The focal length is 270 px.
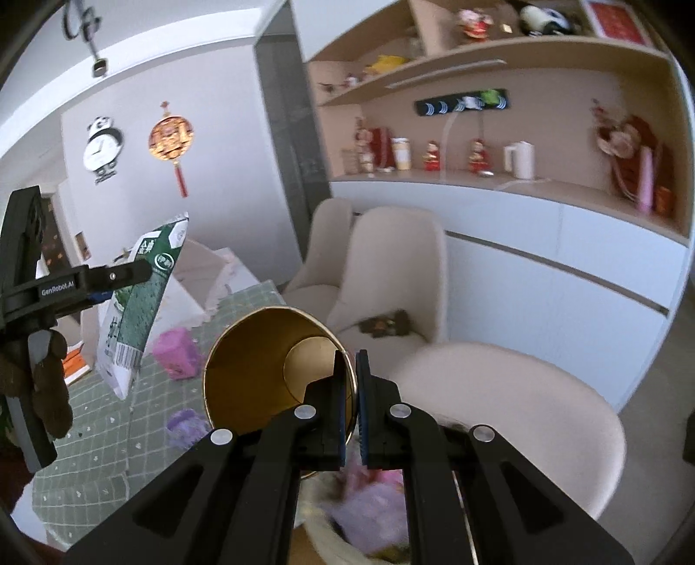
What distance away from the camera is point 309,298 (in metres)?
1.382

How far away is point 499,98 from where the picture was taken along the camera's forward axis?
683 mm

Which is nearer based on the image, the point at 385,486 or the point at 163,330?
the point at 385,486

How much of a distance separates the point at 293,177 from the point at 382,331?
1451 millimetres

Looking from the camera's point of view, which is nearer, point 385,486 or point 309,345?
point 309,345

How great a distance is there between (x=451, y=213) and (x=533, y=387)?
0.778m

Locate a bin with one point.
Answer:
[329,538]

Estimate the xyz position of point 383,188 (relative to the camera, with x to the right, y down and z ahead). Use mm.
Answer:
(159, -460, 1129)

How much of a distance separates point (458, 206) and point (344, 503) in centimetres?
89.8

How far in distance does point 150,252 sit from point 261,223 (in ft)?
7.110

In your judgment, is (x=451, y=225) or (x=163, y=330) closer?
(x=163, y=330)

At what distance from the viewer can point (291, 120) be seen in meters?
1.556

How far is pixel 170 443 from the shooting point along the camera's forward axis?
33.6cm

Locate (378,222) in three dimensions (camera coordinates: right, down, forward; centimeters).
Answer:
(10.9, -25.0, 94.0)

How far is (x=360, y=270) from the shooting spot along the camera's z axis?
40.45 inches

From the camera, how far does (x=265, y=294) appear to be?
748mm

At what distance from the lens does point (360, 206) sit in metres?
1.334

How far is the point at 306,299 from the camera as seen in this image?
137.7cm

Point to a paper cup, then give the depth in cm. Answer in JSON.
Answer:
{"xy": [269, 368], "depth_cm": 13.9}

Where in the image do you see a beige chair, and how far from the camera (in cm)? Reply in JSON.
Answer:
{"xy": [513, 417], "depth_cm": 23.8}
